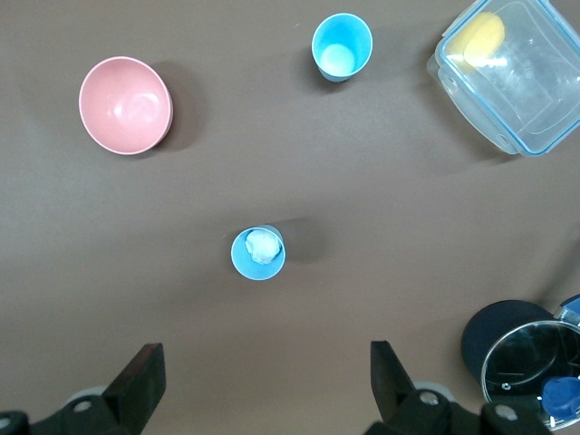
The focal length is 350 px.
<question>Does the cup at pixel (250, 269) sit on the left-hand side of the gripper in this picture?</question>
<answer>yes</answer>
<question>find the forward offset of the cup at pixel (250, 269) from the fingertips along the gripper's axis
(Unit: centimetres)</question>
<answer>37.5</answer>
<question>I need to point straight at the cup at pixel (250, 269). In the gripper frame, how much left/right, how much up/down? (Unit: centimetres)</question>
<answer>left: 5.0, then down: 6.2</answer>
